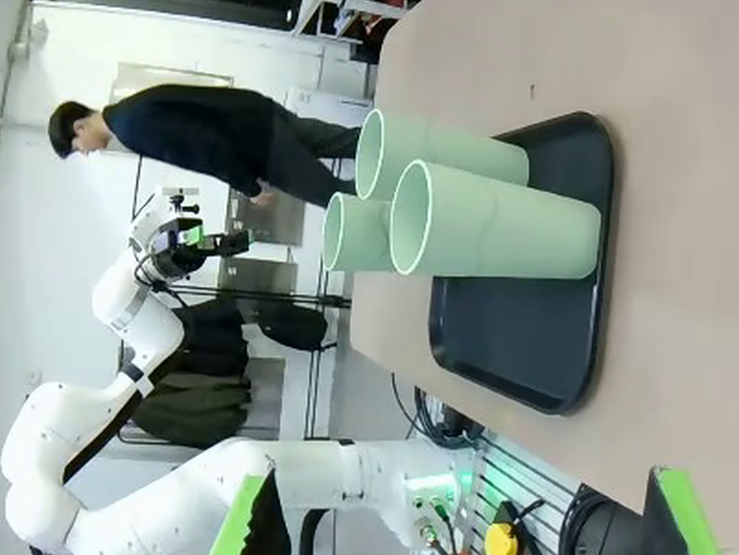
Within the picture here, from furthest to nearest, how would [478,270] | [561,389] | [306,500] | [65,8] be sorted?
[65,8] → [306,500] → [561,389] → [478,270]

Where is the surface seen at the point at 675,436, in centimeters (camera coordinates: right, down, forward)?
(20.9, 11.0, 41.9)

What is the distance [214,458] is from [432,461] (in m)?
0.342

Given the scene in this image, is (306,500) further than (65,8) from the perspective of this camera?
No

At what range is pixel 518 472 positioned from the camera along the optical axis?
0.884 m

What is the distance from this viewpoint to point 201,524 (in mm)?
941

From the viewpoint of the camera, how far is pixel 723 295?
39.1cm

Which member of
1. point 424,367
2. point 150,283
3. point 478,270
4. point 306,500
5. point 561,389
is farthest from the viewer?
point 150,283

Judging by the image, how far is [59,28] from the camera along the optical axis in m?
4.038

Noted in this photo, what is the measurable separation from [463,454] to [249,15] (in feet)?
13.457

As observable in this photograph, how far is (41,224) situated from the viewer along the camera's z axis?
160.58 inches

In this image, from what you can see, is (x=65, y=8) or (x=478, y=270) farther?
(x=65, y=8)

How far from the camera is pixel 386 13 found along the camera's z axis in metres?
3.166

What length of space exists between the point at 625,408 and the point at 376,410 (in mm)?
3275

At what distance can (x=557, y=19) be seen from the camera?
62.0cm

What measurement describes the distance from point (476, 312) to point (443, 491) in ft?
1.357

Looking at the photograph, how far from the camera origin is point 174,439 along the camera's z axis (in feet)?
13.459

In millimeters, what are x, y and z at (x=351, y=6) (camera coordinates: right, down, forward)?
(-116, -1340, 3140)

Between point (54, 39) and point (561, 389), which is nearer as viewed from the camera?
point (561, 389)

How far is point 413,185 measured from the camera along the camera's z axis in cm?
52.7

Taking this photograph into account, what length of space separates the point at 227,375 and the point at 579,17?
3.826 m

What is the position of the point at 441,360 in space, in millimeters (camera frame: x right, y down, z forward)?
(85, 99, 791)

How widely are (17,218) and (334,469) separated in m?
3.869
